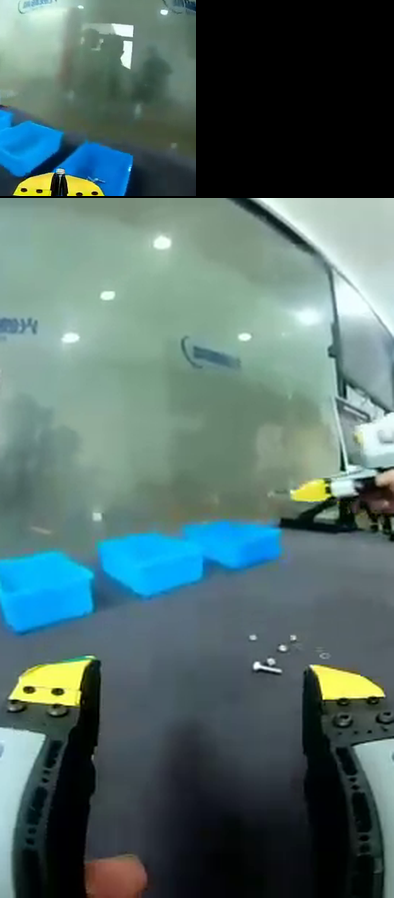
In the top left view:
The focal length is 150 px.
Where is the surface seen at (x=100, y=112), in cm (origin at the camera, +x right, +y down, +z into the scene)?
(1.1, 5.0, 52.9)

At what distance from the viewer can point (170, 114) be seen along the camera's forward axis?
45.9 centimetres

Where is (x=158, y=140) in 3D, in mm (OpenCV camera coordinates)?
(219, 141, 480)

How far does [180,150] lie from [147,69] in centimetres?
30.3

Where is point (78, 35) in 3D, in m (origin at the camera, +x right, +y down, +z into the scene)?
(-0.061, -0.232, 0.515)

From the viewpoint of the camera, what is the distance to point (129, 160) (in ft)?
0.960

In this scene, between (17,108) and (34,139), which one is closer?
(34,139)

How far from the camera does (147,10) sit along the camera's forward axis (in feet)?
1.435

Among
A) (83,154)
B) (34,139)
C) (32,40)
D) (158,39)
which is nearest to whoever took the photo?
(83,154)

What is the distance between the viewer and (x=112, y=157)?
0.318 meters

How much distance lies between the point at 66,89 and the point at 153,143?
1.248 feet

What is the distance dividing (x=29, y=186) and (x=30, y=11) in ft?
2.349

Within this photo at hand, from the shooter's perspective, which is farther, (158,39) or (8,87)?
(8,87)

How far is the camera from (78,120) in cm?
55.9

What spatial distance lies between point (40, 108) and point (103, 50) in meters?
0.350

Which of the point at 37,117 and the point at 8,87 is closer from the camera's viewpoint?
the point at 37,117

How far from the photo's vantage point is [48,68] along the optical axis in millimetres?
567

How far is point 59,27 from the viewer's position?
1.746ft

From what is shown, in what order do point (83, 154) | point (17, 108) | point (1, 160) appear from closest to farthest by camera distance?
point (1, 160), point (83, 154), point (17, 108)

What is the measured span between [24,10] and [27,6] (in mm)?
26

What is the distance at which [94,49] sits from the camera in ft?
1.667

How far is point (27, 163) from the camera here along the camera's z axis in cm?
24.0

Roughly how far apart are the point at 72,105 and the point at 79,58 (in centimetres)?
17.6
